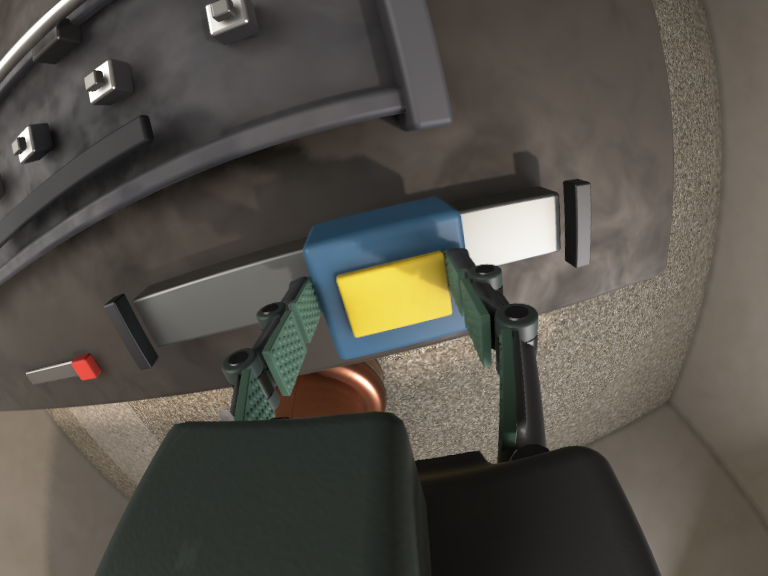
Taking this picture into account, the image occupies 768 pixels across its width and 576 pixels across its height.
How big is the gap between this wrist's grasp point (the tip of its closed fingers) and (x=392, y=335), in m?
0.039

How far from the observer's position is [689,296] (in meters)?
1.387

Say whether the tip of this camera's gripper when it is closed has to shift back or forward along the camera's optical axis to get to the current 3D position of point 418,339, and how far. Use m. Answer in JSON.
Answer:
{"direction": "forward", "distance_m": 0.032}

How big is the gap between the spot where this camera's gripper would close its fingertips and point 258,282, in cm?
10.7

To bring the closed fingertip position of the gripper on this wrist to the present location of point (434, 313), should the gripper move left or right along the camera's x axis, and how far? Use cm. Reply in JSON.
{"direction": "right", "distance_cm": 3.1}

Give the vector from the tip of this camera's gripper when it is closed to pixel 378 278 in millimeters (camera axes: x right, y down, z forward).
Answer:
(-1, -10, 5)

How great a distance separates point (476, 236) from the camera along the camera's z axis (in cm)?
23.2

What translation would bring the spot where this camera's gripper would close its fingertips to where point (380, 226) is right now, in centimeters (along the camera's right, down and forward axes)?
(0.0, -3.8, 0.3)

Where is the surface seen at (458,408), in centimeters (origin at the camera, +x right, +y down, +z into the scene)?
(35.3, 57.0, 147.5)

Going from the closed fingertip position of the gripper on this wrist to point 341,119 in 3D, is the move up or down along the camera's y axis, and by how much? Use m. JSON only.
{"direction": "up", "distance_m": 0.105}

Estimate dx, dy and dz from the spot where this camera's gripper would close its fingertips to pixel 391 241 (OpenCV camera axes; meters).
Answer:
(0.006, -0.030, 0.004)

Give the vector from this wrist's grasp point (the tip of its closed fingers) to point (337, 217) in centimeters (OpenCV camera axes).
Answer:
(-3.3, -5.9, 7.7)

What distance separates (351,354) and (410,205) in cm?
10.0

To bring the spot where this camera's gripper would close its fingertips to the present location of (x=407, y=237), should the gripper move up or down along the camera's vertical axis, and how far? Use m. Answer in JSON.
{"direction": "up", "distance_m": 0.032}

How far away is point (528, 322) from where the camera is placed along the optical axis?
103mm

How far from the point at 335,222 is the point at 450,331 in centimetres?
10.0

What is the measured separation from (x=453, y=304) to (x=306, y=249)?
0.300 ft

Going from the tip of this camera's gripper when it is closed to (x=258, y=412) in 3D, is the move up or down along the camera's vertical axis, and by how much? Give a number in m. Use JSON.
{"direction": "down", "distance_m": 0.038}

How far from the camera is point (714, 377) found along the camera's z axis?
4.381ft

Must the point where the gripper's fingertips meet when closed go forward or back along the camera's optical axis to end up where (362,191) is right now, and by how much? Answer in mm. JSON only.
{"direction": "forward", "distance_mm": 70}
